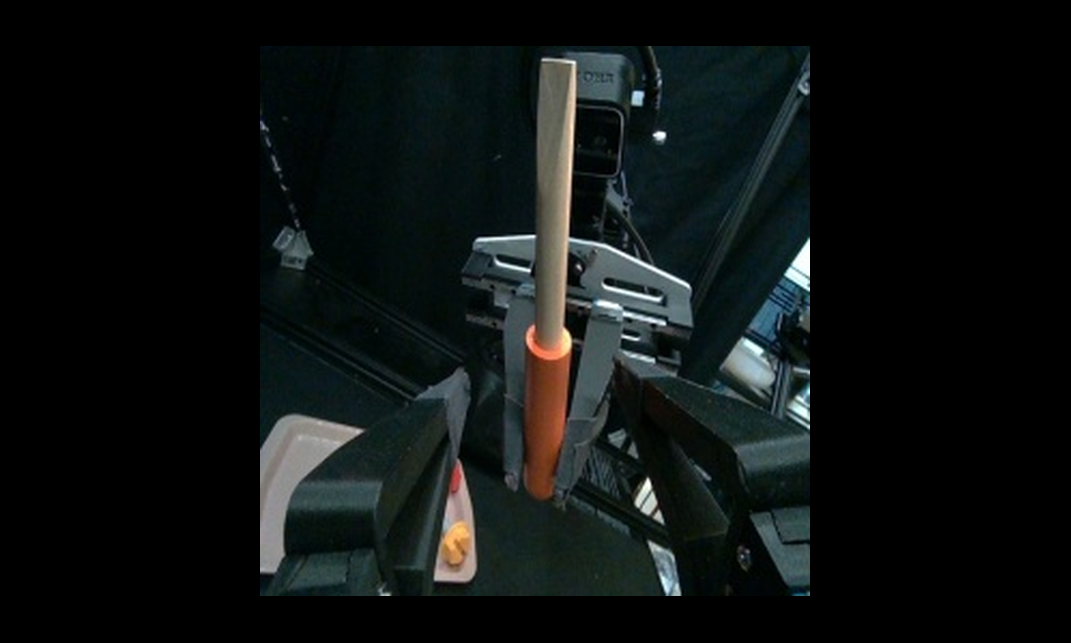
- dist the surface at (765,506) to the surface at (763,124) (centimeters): 83.7
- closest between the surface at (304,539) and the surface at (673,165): surface at (304,539)
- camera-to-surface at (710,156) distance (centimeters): 72.1
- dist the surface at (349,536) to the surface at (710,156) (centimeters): 83.0
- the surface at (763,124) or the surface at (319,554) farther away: surface at (763,124)
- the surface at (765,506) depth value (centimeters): 7.1
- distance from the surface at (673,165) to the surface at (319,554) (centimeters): 80.0
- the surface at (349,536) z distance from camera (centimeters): 6.9
